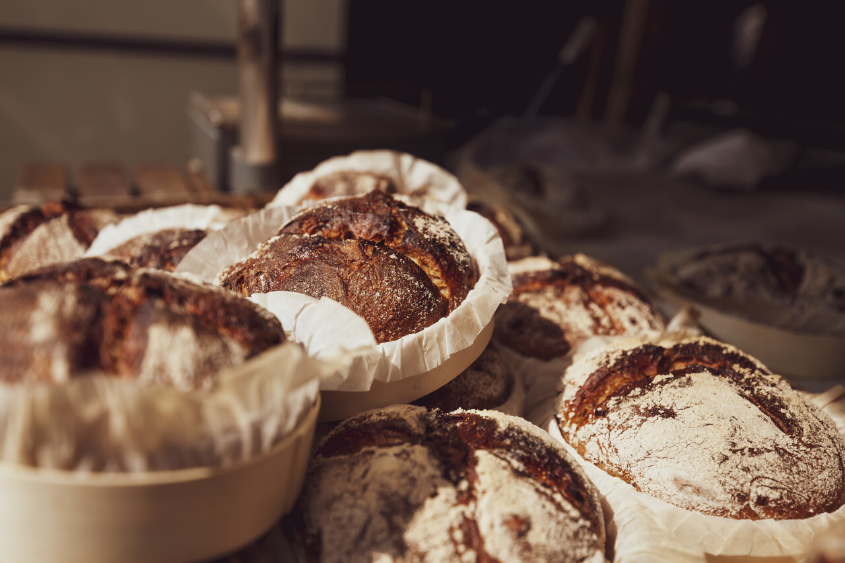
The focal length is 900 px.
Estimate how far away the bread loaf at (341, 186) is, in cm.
102.8
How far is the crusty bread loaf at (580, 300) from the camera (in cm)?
97.6
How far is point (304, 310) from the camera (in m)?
0.772
